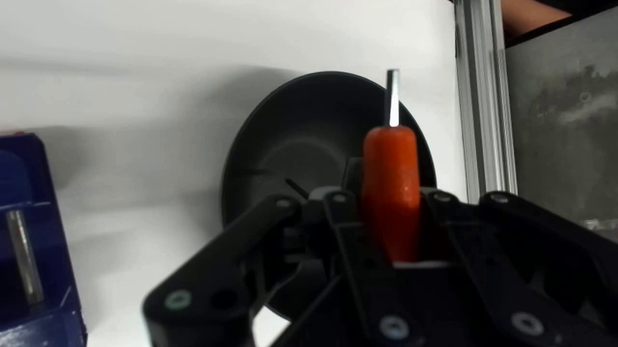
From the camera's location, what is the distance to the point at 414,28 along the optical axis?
0.398 metres

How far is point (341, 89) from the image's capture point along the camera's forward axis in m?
0.279

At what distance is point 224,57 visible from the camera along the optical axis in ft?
0.951

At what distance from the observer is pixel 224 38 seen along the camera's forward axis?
0.957ft

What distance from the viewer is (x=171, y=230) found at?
25.5 centimetres

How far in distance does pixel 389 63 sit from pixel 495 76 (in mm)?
146

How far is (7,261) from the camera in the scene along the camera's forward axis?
7.81 inches

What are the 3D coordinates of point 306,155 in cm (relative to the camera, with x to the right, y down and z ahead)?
(-0.4, -1.7, 30.8)

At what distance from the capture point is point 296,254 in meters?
0.120

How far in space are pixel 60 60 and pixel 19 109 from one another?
40 millimetres

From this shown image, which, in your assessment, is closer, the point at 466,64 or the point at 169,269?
the point at 169,269

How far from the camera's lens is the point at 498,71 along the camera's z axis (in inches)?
16.80

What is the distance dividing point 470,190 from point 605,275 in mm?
338

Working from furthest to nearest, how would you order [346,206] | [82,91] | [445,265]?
[82,91]
[346,206]
[445,265]

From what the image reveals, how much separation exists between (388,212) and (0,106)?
243 millimetres

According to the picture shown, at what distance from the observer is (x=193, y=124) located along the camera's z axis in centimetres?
27.2

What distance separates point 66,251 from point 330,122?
210 mm

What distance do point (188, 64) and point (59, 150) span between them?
10.8cm

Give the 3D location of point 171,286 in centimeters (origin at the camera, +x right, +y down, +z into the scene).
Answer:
(-3.3, 2.6, 8.4)

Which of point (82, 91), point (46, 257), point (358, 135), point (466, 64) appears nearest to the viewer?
point (46, 257)

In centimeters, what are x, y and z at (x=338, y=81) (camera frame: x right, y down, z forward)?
(2.1, -7.2, 27.2)

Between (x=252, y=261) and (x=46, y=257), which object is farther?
(x=46, y=257)

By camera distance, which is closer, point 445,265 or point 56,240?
point 445,265
